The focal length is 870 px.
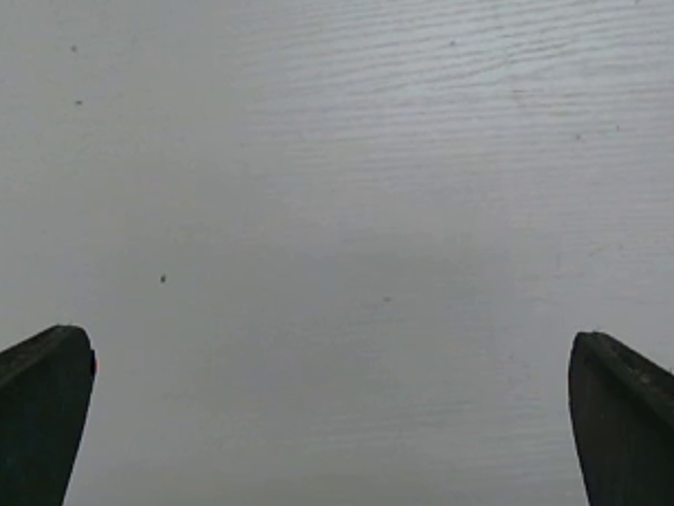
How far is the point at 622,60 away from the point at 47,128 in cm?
27.9

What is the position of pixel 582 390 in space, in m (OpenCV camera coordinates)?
(0.040, 0.022, 0.138)

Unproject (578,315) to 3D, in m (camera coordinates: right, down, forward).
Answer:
(0.113, 0.029, 0.401)

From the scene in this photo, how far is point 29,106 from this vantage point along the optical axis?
431mm

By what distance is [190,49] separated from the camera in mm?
421

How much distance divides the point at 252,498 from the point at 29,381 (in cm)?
31.3

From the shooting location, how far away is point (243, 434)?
0.422 m

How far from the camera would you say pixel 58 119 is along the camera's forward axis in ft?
1.410

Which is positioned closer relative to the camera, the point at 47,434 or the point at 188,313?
the point at 47,434

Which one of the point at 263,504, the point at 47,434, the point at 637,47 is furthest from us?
the point at 263,504

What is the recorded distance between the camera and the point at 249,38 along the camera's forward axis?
1.369ft

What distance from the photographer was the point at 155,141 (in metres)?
0.424

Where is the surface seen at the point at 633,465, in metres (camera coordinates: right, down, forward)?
(0.039, 0.028, 0.113)

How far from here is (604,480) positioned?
12.7cm

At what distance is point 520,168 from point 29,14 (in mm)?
253

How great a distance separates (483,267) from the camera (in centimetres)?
40.6

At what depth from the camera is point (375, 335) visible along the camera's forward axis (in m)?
0.413

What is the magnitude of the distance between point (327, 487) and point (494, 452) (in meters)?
0.082

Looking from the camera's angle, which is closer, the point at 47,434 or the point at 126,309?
the point at 47,434

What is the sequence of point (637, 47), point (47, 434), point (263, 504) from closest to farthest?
point (47, 434) < point (637, 47) < point (263, 504)

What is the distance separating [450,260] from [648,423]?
0.303 m

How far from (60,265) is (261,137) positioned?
11.9 centimetres

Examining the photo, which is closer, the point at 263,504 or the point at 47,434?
the point at 47,434
